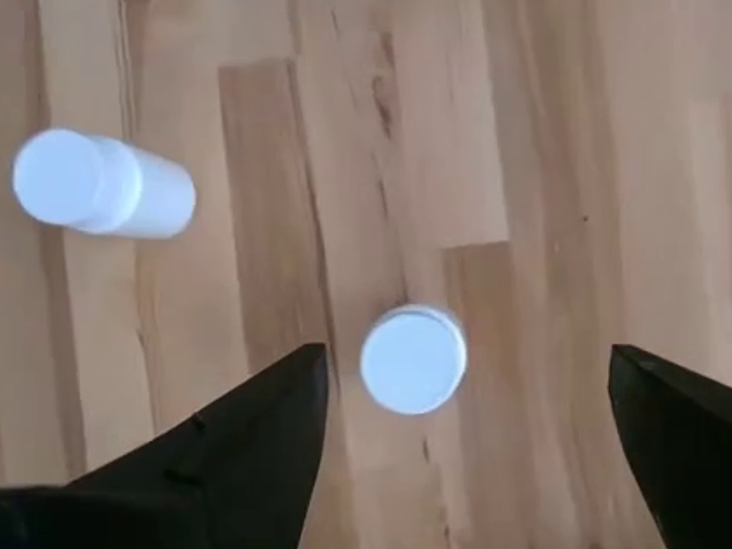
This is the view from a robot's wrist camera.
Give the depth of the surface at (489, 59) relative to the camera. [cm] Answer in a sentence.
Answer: In camera coordinates, the surface at (489, 59) has a depth of 25.5 centimeters.
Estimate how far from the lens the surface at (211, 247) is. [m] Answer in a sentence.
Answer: The camera sees the surface at (211, 247) at a depth of 0.275 meters.
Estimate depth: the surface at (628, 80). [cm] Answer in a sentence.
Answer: Looking through the camera, the surface at (628, 80) is about 24.4 centimeters away.
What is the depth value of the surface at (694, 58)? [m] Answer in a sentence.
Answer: The estimated depth of the surface at (694, 58) from the camera is 0.240 meters.
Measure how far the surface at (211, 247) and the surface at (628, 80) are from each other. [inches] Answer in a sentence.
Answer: A straight line from the surface at (211, 247) to the surface at (628, 80) would be 8.2 inches long.
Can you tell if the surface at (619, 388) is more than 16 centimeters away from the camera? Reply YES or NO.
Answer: NO.
